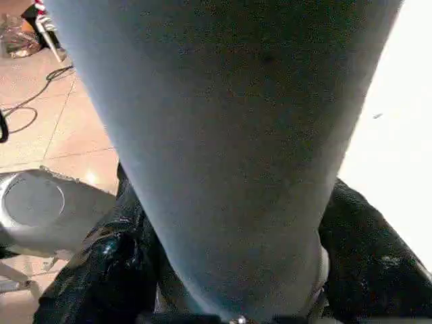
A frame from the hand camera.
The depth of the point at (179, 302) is 0.085m.
